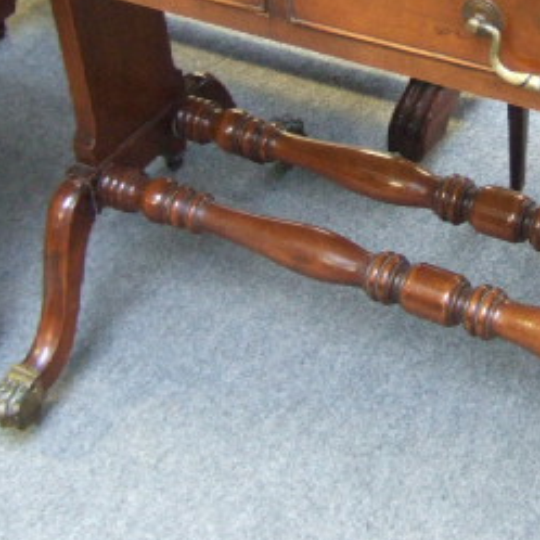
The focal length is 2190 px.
Question: Estimate the camera's range to the table leg near [103, 139]. Use m.
Answer: 1.93 metres.

Question: camera to the turned wooden spindle near [482, 311] distance pls
Use m.
Answer: 1.75 metres.

Question: Estimate how far the turned wooden spindle near [482, 311] lies from the table leg near [103, 139] in the physical scene. Use m.
Answer: 0.40 metres.

